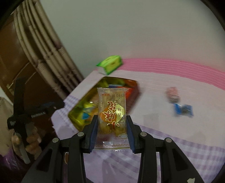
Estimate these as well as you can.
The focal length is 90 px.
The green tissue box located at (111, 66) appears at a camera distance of 46.7 centimeters.
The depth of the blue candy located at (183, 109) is 17.4 centimeters.
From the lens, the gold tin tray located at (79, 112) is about 33.0 centimeters away.
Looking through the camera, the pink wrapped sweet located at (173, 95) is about 21.2 centimeters away.
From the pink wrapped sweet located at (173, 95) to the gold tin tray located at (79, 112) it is 34.5 centimeters.
